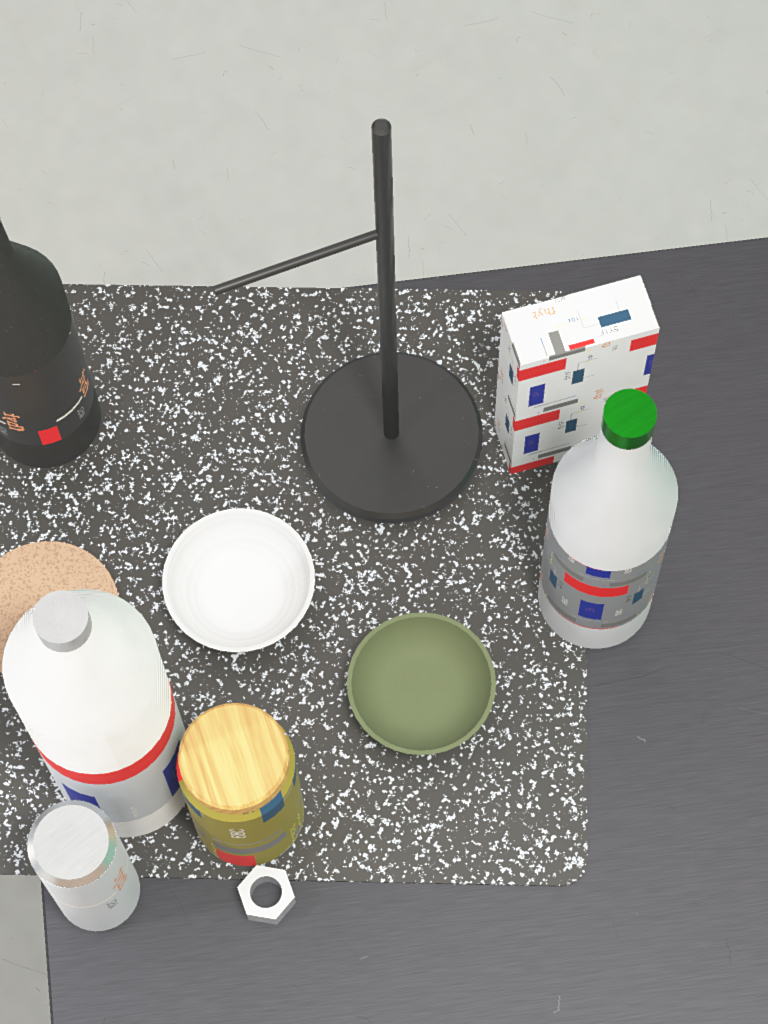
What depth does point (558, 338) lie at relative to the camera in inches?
58.19

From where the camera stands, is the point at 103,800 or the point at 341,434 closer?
the point at 103,800

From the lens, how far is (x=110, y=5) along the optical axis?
2.751m

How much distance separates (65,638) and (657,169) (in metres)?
1.536

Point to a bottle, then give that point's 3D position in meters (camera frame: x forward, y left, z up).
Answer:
[98,706], at (1.320, 0.158, -0.108)

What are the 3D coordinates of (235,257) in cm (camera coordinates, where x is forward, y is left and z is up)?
(262.8, 16.4, 28.1)

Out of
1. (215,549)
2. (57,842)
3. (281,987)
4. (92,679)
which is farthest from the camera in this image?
(215,549)

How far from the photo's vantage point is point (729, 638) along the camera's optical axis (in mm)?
1593

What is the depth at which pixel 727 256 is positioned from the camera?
1699 mm

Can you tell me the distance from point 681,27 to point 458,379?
120.7 centimetres

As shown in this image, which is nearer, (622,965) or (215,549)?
(622,965)

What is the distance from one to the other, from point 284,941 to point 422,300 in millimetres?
464

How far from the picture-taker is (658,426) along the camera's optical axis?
1.651m

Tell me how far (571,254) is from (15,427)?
45.55 inches

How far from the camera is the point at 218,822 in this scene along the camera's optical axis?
143.4 cm

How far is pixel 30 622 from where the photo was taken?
4.344 feet

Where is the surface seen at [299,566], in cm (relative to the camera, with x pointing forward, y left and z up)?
(159.7, 5.7, -3.7)

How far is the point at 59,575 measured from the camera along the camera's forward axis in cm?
161.1
